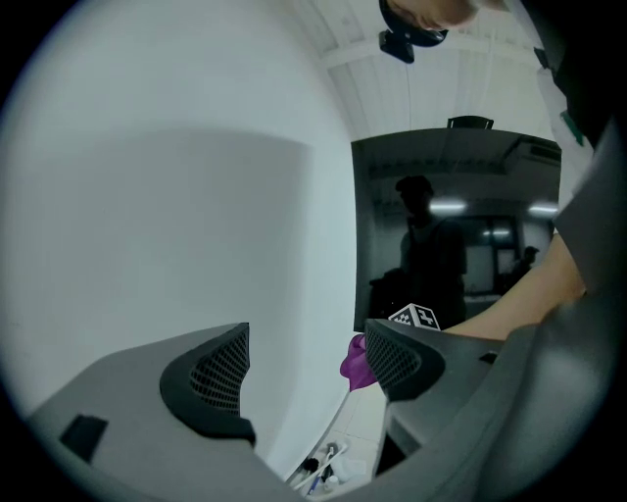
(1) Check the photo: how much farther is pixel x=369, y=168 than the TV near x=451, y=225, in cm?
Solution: 15.4 centimetres
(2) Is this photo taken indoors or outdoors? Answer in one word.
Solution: Indoors
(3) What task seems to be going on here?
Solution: Possibly wiping the screen with a cloth
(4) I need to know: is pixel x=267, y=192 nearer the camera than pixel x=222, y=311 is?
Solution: no
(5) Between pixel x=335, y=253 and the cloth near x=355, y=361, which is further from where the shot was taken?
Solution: pixel x=335, y=253
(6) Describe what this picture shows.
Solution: A wide-angle view past two dark gripper fingers shows a white surface, a glossy black screen reflecting people and ceiling lights, a bit of purple cloth, and part of a person's arm.
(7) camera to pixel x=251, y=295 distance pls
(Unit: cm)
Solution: 28.7 centimetres
